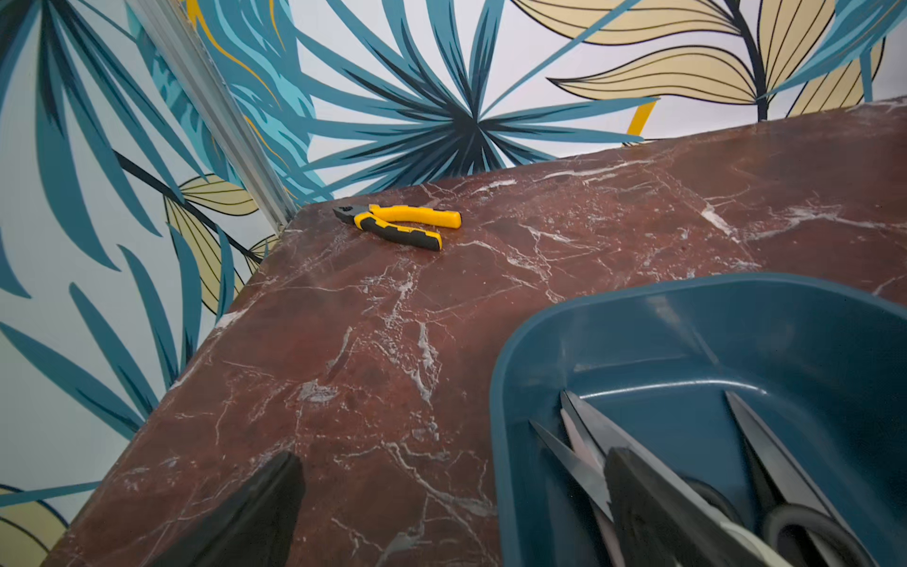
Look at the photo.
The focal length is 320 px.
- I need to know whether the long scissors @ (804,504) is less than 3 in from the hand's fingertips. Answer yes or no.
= no
